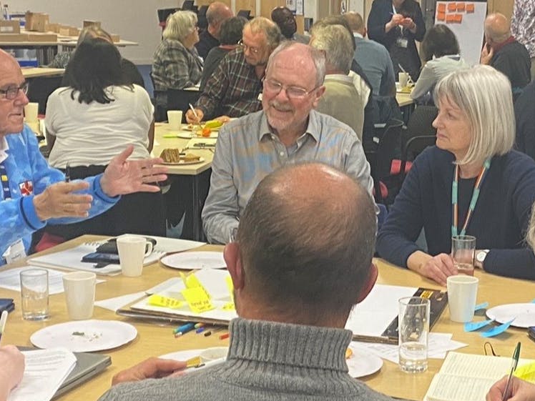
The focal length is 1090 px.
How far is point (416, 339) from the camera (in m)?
2.324
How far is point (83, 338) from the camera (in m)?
2.502
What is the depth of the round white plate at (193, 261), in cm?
329.5
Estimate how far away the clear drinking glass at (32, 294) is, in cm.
266.8
